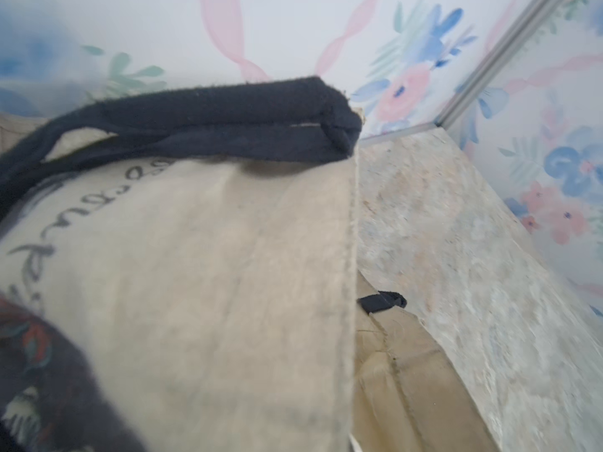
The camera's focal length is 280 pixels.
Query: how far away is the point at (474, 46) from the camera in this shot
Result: 526 millimeters
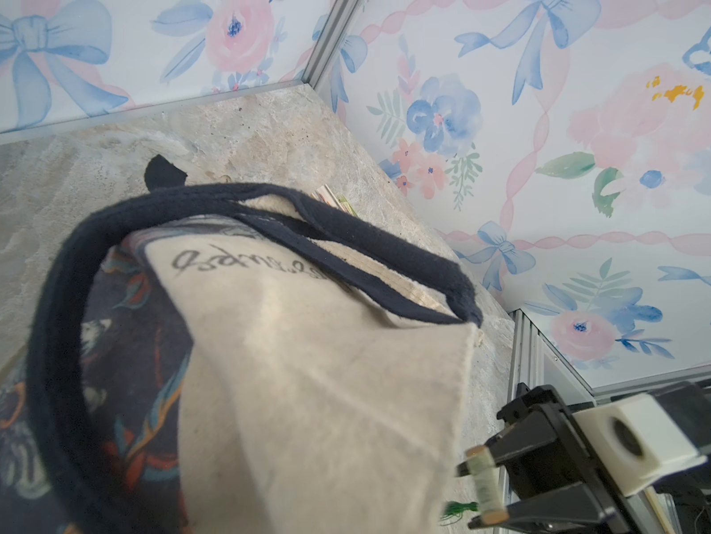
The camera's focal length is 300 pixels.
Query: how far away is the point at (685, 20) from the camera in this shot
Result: 430 millimeters
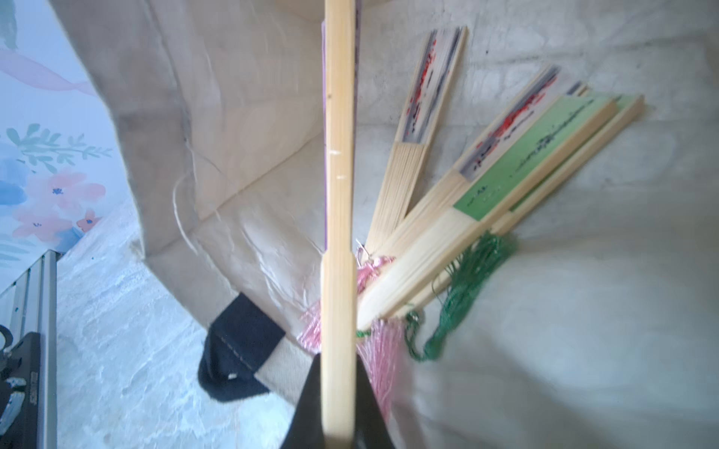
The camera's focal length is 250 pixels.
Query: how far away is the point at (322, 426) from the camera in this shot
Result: 63 millimeters
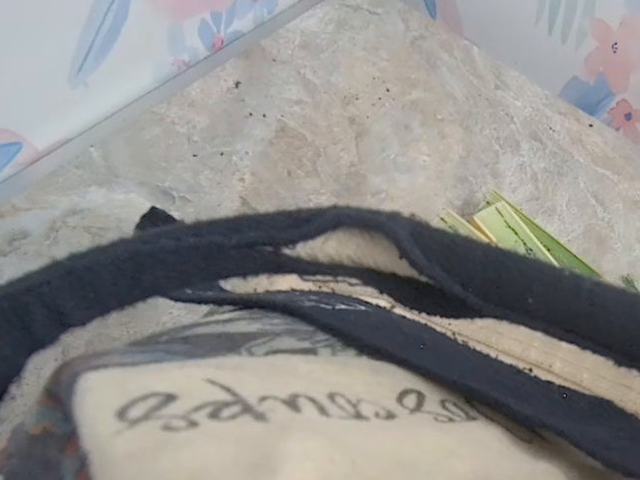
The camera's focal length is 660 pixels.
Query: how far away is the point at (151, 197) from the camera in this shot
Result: 474 millimeters
